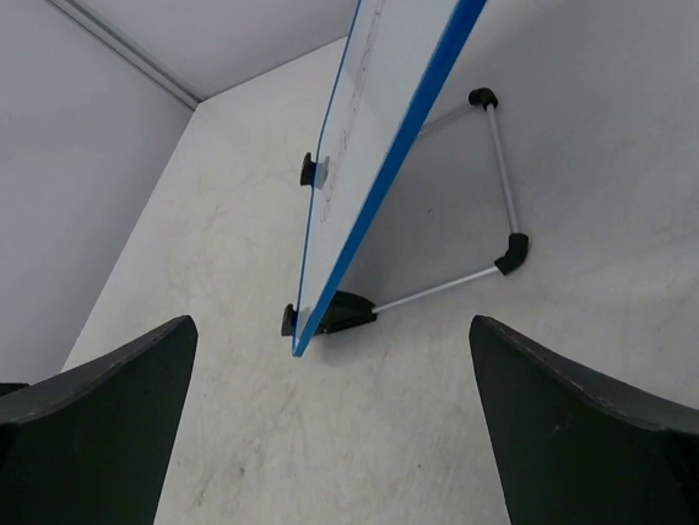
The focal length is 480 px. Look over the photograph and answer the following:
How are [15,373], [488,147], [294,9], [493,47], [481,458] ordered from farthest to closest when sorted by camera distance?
1. [15,373]
2. [294,9]
3. [493,47]
4. [488,147]
5. [481,458]

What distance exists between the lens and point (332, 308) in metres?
0.32

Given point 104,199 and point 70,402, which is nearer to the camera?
point 70,402

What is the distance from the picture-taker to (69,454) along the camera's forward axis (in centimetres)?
7.8

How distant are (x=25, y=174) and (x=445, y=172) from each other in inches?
26.31

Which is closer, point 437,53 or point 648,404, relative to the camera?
point 648,404

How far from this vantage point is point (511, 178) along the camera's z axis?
0.31 meters

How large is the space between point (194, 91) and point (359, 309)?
690mm

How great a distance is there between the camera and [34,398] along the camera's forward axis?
0.271 feet

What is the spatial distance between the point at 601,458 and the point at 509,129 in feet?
0.95

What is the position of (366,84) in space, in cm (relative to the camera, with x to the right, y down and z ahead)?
(0.8, -8.5, 23.0)

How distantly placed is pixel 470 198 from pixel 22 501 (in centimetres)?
29.9

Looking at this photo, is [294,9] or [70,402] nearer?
[70,402]

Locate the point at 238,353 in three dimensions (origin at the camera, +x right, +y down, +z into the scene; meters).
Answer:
(-0.098, 0.081, 0.419)

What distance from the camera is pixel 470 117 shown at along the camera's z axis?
36.3cm

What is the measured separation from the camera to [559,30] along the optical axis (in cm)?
34.6

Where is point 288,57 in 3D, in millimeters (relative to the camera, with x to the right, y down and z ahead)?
(-86, -288, 675)

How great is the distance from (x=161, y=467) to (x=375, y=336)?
0.21 metres

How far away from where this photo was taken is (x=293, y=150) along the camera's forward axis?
52.8 cm

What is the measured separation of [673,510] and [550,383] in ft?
0.12

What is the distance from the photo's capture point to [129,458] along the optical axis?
10.1cm

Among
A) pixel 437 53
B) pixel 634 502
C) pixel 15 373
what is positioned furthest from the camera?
pixel 15 373

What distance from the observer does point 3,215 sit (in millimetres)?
689
